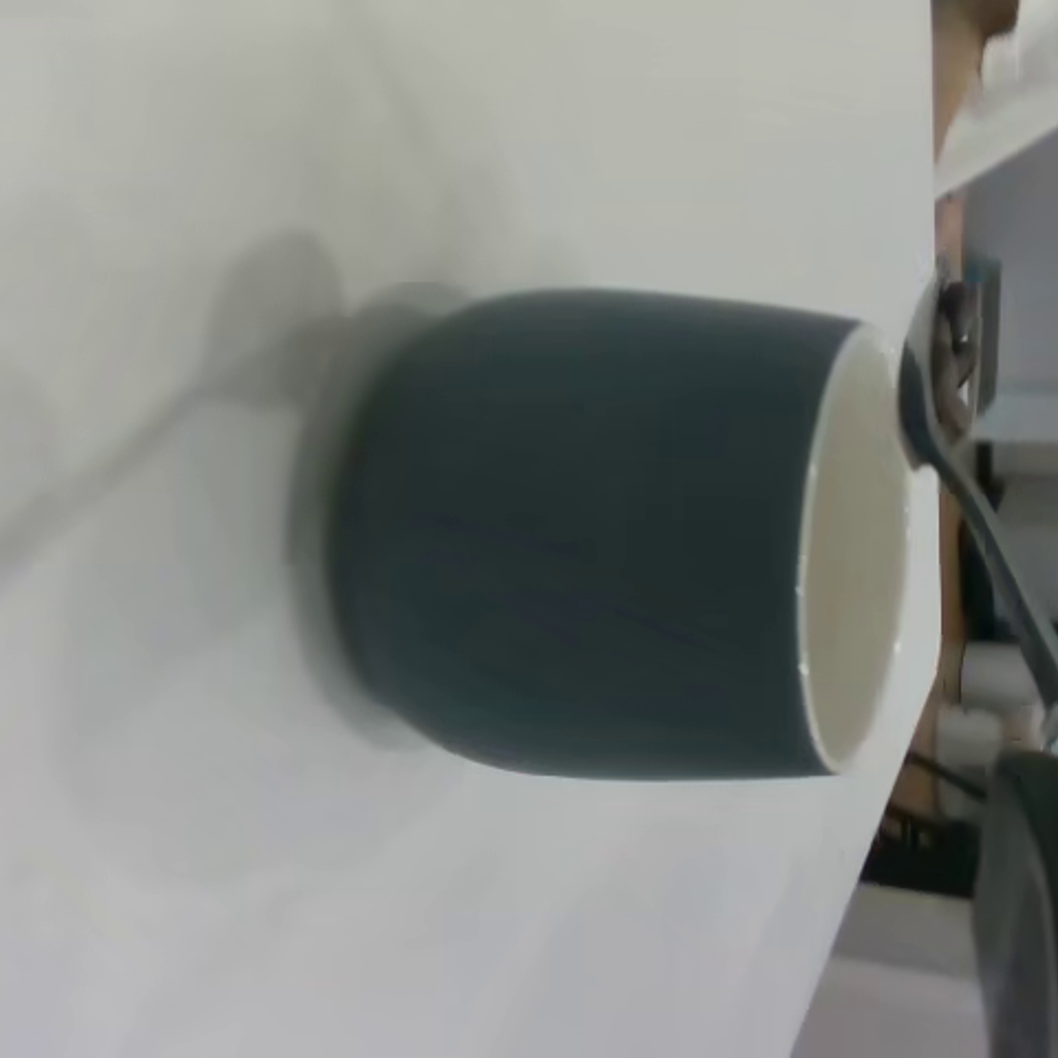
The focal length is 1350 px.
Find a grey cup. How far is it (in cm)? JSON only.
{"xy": [598, 563], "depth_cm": 22.3}
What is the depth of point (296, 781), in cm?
24.9
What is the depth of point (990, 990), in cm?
12.3
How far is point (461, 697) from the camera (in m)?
0.24
